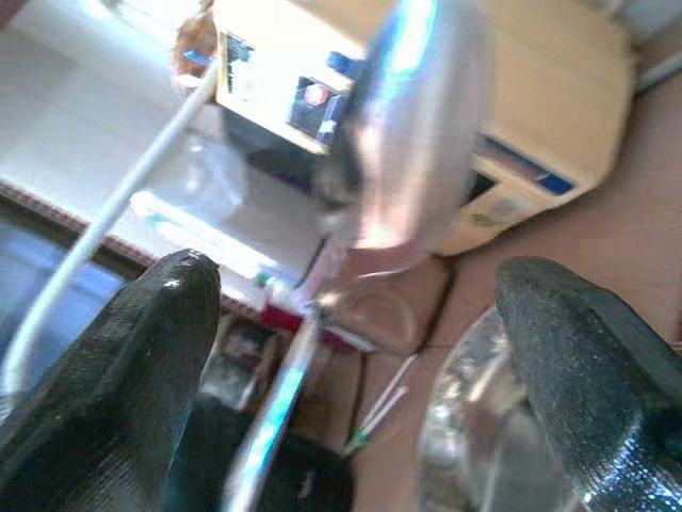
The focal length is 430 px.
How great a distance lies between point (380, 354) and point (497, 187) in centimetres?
34.2

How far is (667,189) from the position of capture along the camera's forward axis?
244mm

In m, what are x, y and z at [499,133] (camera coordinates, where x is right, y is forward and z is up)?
(0.101, 0.267, 0.074)

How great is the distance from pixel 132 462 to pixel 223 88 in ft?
1.12

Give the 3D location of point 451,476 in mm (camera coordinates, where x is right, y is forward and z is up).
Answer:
(78, 294, -158)

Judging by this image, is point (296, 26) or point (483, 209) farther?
point (483, 209)

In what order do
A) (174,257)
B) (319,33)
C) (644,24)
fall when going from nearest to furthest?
1. (174,257)
2. (319,33)
3. (644,24)

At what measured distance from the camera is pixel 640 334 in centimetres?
6.5

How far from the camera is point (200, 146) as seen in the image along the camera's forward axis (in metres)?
0.47

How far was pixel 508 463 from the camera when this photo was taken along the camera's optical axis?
26.0 cm

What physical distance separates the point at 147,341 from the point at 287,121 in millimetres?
313

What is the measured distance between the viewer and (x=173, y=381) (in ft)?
0.24

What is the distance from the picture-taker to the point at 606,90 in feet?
0.93

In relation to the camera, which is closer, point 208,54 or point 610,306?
point 610,306

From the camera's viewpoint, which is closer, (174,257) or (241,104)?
(174,257)

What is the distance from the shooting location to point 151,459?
66 mm

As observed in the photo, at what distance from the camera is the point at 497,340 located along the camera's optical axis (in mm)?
307

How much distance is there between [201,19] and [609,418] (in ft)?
1.53

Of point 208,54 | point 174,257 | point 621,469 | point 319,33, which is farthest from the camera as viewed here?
point 208,54

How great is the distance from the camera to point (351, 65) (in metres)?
0.27

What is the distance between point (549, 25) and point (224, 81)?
0.802ft

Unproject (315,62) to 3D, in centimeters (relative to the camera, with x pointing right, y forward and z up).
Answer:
(-1.6, 27.8, 12.4)
